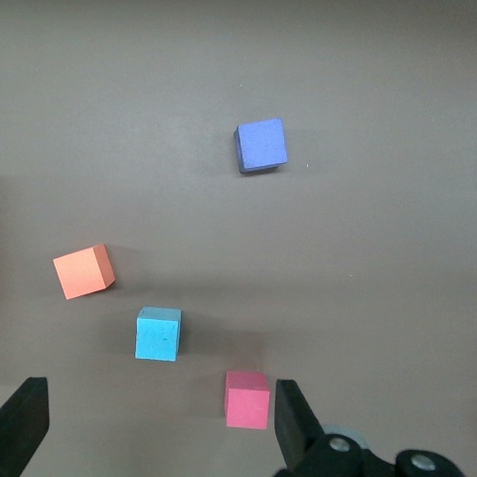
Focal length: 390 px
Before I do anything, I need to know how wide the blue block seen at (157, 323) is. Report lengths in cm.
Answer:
5.9
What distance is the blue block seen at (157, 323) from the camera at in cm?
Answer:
53.8
